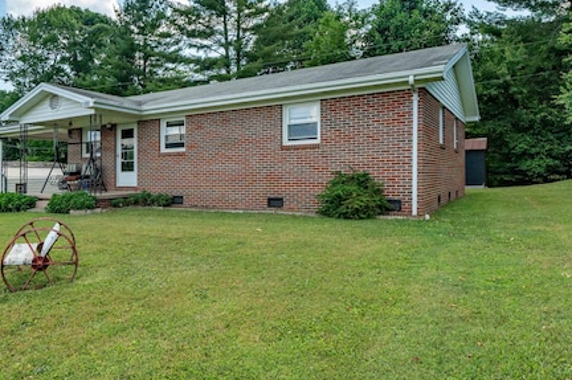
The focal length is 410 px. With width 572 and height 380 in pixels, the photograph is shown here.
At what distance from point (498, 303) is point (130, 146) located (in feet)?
36.3

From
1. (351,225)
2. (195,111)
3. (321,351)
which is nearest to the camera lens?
(321,351)

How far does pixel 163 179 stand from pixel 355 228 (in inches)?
250

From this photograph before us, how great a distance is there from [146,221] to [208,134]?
3.24 m

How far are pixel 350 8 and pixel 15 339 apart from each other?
33.3m

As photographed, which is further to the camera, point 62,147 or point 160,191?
point 62,147

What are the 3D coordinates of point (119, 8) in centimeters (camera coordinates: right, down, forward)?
(-1246, -1361, 2881)

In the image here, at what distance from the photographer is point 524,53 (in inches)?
928

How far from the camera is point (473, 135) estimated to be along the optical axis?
24.9m

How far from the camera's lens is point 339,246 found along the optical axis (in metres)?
5.85

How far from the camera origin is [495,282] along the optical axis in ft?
14.2

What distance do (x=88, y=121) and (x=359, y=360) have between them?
1292 cm

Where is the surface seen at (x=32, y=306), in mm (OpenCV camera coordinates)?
(-2286, 1051, 3506)

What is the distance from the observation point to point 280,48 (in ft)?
82.9

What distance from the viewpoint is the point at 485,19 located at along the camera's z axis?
26.3 meters

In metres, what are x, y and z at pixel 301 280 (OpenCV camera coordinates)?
(0.14, 0.92, 4.34)

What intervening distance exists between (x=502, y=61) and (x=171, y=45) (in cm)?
2005

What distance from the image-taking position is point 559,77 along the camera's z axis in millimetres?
24458

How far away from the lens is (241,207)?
33.9ft

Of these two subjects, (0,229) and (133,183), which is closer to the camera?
(0,229)

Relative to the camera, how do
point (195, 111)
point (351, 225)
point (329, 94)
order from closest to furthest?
point (351, 225)
point (329, 94)
point (195, 111)

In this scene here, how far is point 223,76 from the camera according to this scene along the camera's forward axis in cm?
2512

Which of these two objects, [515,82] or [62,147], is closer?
[62,147]
